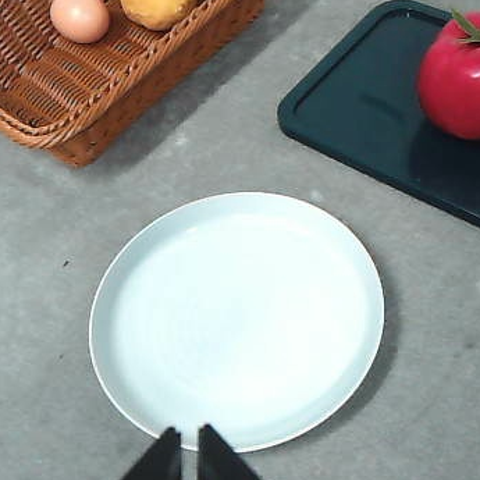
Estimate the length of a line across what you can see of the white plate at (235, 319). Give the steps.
Physical size ≈ 18.3 cm
Opposite edges: (89, 322), (383, 322)
Apparent size = 383 - 89 = 294 px
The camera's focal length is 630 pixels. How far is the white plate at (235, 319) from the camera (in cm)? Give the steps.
Depth = focal length × physical size / apparent size = 630 × 18.3 / 294 = 39.2 cm
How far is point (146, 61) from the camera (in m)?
0.465
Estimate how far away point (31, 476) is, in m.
0.383
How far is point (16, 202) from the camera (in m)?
0.509
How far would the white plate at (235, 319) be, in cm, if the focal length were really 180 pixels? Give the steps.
Depth = focal length × physical size / apparent size = 180 × 18.3 / 294 = 11.2 cm
